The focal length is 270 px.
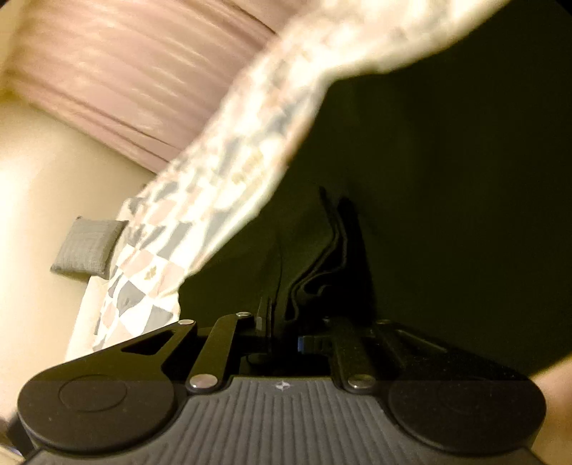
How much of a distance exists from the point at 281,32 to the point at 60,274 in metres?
2.037

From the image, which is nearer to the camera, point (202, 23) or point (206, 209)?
point (206, 209)

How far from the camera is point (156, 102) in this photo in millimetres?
1657

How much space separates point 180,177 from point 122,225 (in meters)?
0.652

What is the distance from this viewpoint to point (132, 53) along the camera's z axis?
1.311 m

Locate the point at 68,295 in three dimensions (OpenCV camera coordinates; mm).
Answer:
(-1221, 294, 1130)

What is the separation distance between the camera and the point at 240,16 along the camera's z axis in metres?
1.250

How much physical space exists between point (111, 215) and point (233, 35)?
1.506 meters

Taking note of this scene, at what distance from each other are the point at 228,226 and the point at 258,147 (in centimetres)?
17.2

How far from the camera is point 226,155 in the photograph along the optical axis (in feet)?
2.266

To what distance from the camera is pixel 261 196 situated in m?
0.392

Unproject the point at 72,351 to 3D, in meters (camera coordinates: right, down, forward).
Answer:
(-1.083, 0.553, 0.967)

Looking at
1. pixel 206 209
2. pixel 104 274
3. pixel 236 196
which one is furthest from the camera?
pixel 104 274

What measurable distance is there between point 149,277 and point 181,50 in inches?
62.30

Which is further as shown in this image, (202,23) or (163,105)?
(163,105)

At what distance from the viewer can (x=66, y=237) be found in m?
1.290

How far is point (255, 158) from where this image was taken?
480 millimetres

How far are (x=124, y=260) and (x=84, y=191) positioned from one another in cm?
92.4

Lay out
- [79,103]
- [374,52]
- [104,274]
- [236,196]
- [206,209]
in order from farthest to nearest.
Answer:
[79,103] → [104,274] → [206,209] → [236,196] → [374,52]

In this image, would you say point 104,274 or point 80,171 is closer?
point 104,274

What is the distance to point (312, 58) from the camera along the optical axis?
0.505 m

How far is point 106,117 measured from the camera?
1.630 meters

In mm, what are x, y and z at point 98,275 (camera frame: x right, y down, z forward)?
(-1019, 179, 1207)
